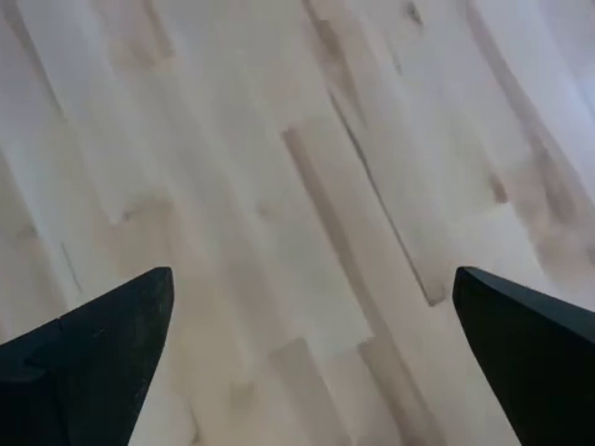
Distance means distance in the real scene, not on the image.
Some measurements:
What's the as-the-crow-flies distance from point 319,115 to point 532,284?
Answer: 7.6 inches
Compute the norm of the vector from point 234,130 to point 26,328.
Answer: 7.5 inches
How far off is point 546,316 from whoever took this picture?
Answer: 3.0 inches
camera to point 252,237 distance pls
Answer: 10.9 inches
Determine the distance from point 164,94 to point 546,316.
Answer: 10.6 inches
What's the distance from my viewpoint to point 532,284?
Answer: 11.5 inches
